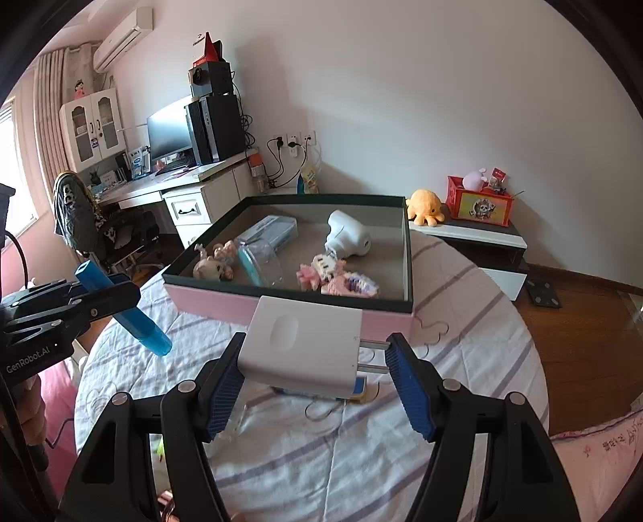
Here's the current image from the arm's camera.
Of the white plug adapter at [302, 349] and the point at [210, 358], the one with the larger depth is the point at [210, 358].
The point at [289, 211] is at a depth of 42.2 centimetres.
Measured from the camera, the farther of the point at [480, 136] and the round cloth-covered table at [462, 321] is the point at [480, 136].
